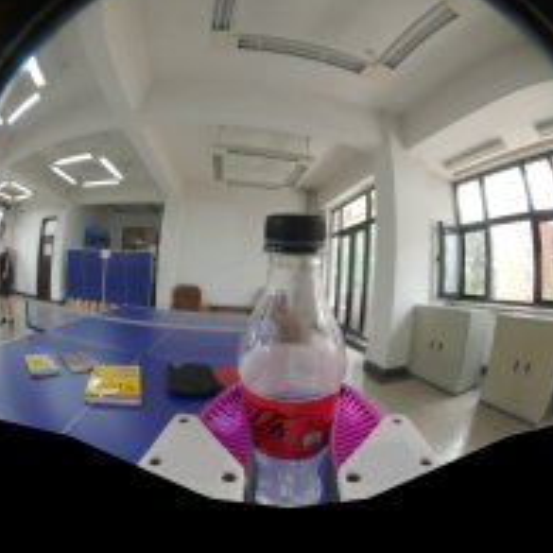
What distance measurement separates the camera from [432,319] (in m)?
2.437

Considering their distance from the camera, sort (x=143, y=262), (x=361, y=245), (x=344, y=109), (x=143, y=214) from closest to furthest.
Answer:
(x=344, y=109) → (x=361, y=245) → (x=143, y=262) → (x=143, y=214)

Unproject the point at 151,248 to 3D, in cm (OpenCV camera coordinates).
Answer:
(-327.1, -75.5, 589.1)

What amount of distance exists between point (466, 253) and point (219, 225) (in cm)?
553.3

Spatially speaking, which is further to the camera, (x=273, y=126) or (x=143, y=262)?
(x=143, y=262)

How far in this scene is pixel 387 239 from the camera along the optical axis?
290.3 cm

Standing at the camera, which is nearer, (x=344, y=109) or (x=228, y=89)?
(x=228, y=89)

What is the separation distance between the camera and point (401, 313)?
2.748 metres

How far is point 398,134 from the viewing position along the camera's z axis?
109.69 inches

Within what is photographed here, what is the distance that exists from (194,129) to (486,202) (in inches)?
192.63

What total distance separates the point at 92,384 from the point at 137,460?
0.339 meters

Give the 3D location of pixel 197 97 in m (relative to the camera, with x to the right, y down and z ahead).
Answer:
(-1.024, -2.231, 2.364)

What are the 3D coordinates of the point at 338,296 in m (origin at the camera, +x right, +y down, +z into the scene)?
(1.403, 0.443, 5.470)

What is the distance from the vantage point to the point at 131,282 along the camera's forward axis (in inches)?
216.97

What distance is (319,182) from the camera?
5.935 metres

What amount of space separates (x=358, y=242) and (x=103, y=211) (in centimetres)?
874.1

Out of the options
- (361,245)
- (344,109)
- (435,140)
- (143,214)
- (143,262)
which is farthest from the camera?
(143,214)

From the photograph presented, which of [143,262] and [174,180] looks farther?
[143,262]

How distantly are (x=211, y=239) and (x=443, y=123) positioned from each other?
18.449 feet

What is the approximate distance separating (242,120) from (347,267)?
12.062ft

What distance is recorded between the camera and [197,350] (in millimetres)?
1031

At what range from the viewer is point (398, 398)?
2.109 metres

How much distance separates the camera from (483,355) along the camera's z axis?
1943mm
